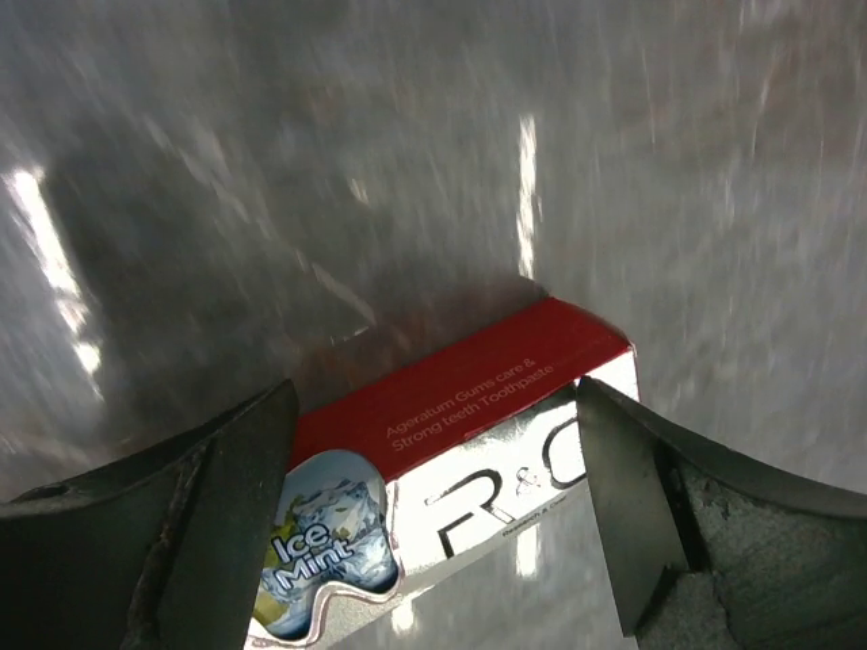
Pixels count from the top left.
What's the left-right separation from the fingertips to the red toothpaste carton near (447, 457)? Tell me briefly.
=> Around 3 mm right.
